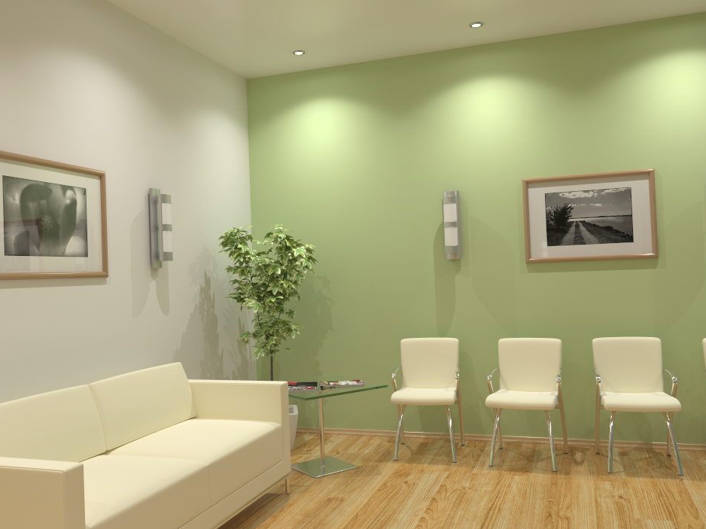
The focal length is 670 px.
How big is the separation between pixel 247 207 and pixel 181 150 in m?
1.14

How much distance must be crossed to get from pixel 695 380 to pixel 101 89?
4.80m

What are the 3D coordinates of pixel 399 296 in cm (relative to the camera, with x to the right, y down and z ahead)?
(41, 28, 589)

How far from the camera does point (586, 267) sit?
539 centimetres

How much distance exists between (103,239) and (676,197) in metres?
4.23

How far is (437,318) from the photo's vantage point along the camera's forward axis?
5.78 metres

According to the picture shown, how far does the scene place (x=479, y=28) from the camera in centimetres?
528

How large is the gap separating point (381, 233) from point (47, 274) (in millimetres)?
2933

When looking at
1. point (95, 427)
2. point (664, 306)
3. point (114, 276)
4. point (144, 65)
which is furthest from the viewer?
point (664, 306)

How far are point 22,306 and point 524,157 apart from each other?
3918 mm

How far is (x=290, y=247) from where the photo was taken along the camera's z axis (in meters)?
5.71

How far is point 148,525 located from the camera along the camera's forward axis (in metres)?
2.98

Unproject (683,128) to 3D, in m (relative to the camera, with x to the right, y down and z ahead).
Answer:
(2.55, -1.05, 5.18)

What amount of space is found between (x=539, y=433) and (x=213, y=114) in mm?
3843

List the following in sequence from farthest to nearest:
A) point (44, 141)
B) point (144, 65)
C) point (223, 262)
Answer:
point (223, 262)
point (144, 65)
point (44, 141)

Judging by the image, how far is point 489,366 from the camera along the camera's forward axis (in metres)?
5.64

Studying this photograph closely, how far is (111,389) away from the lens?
3.85m

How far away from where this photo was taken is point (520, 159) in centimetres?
556

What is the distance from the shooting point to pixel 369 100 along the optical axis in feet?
19.6

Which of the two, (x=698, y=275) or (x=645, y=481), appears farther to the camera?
(x=698, y=275)

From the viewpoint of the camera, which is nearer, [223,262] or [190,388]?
[190,388]

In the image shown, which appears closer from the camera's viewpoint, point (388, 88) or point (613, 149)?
point (613, 149)

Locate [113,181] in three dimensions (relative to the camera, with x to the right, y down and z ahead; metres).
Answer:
(-1.61, -0.56, 4.46)
